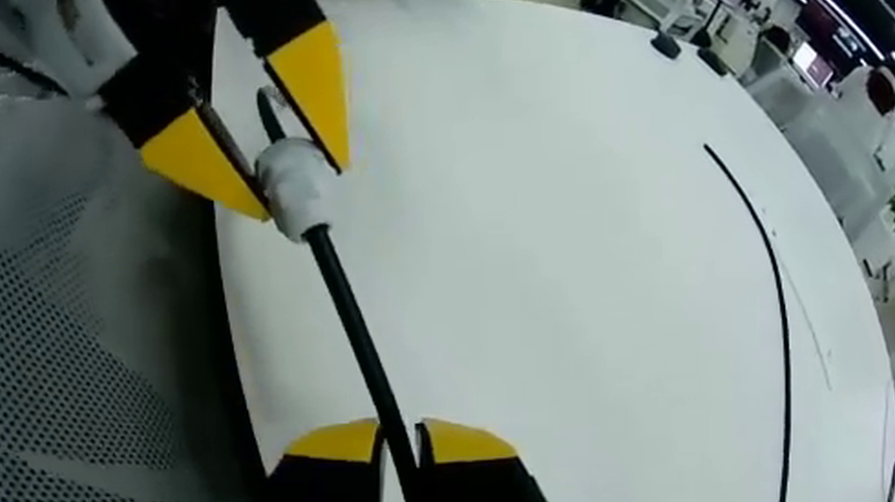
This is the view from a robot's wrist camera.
The gland measures 2 centimeters across.
